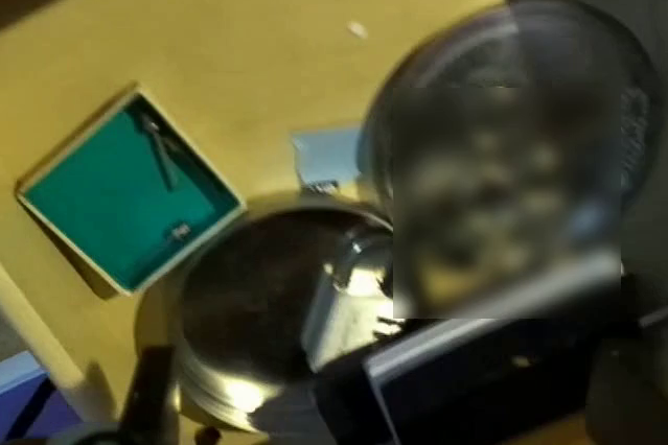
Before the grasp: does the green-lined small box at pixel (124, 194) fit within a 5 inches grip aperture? yes
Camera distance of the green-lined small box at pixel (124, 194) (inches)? about 13.6 inches
